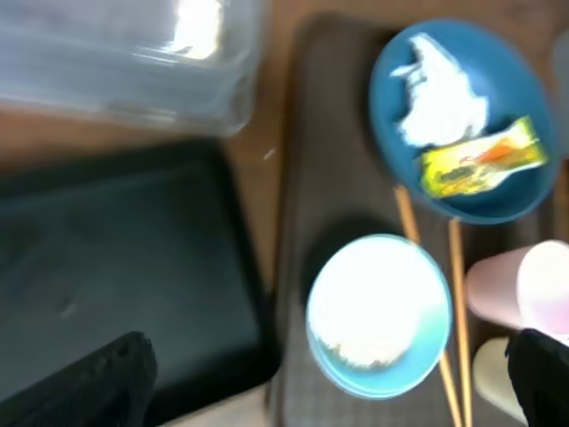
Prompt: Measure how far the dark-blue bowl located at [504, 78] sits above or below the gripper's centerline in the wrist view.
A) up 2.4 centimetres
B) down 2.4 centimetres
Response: A

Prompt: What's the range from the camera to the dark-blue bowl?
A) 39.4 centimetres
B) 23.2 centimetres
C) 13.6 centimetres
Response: A

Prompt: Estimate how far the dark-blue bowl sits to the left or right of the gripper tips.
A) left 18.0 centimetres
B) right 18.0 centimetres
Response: B

